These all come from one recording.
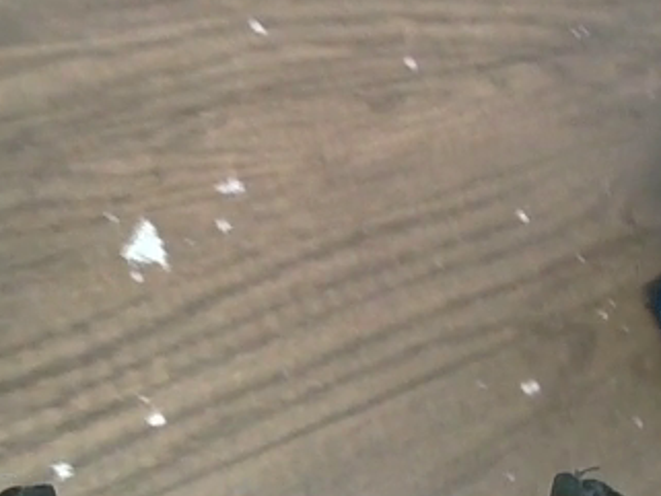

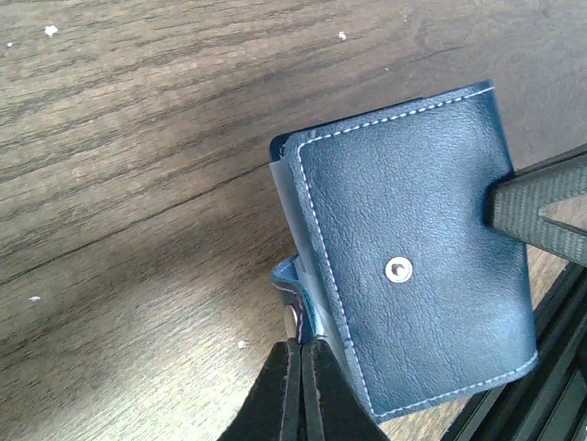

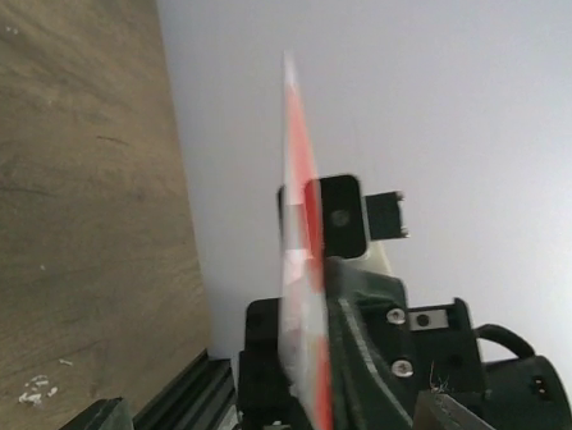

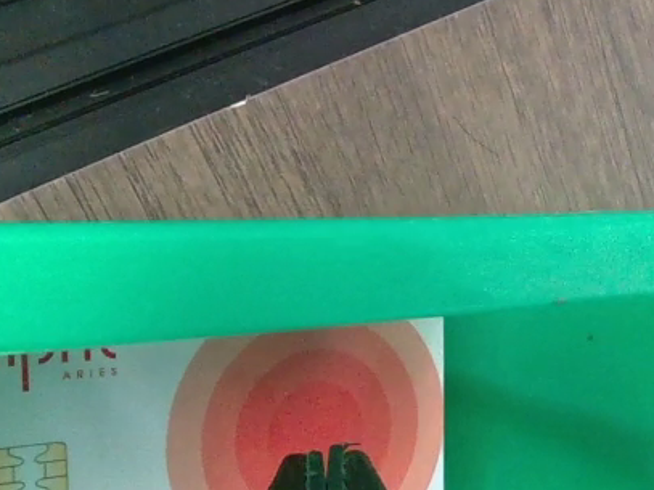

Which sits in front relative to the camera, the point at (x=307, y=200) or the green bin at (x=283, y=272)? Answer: green bin at (x=283, y=272)
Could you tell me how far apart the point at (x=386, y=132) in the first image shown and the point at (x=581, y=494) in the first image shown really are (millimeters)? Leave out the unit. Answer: 269
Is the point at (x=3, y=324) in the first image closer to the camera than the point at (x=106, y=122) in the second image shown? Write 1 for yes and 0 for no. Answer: 0
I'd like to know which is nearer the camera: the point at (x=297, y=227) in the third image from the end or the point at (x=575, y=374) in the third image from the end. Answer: point at (x=297, y=227) in the third image from the end
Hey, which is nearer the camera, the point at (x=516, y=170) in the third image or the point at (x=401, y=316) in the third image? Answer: point at (x=401, y=316) in the third image
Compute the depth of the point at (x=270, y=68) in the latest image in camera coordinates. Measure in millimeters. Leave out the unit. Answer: 164
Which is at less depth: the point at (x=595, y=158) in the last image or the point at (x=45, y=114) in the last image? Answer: point at (x=45, y=114) in the last image
